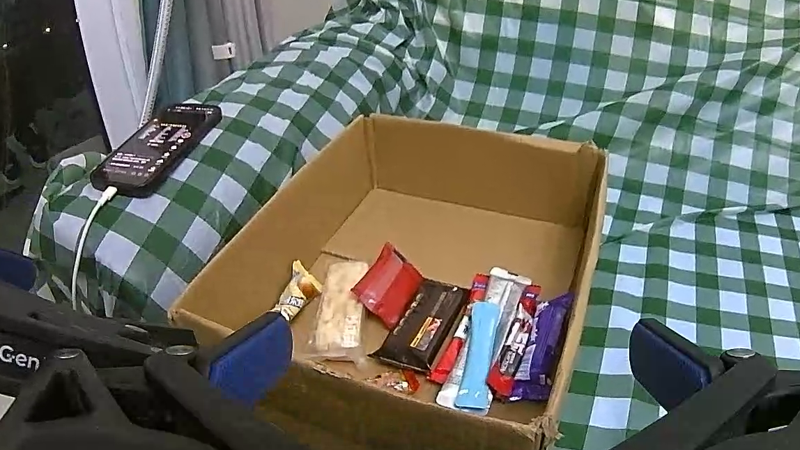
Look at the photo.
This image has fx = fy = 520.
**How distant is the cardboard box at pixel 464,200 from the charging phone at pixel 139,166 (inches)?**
14.2

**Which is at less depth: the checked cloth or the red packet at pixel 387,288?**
red packet

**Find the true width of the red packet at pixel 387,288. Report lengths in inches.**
1.9

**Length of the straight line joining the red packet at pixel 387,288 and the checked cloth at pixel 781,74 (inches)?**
24.9

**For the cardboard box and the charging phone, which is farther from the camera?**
cardboard box

